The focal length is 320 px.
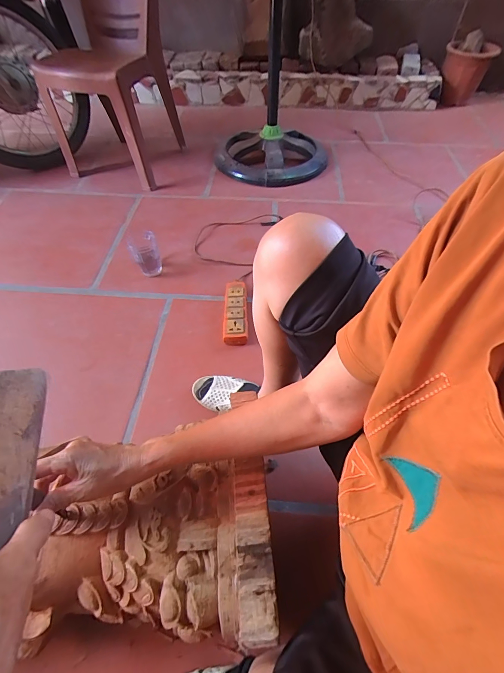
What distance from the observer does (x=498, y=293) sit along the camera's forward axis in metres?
0.20

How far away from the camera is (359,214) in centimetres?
117.7

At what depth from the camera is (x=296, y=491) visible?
0.62 metres

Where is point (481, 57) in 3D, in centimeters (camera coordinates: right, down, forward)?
(115.3, -140.2, 163.1)

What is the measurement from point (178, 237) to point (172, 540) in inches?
35.99

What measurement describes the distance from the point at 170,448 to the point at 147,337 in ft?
1.72

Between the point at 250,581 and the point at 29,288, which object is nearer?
the point at 250,581

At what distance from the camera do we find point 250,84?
1731 mm

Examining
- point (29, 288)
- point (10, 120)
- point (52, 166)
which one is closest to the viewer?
point (29, 288)

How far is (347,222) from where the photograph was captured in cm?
115.0

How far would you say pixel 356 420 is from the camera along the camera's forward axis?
1.156ft

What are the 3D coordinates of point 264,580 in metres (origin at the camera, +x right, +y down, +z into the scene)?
(0.014, 0.277, 0.368)

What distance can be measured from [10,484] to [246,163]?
1.38m

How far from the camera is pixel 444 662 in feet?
0.58

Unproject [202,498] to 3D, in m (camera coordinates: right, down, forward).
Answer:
(-0.065, 0.213, 0.427)

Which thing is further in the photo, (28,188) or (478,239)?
(28,188)

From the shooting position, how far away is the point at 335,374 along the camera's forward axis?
337 mm

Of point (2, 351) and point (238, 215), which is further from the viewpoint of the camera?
point (238, 215)

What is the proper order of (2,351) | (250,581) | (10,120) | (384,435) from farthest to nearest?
(10,120) > (2,351) > (250,581) > (384,435)

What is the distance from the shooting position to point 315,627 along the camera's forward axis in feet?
1.07

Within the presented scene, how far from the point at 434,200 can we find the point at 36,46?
246.1 cm

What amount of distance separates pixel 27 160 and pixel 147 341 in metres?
1.14

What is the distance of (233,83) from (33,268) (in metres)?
1.46
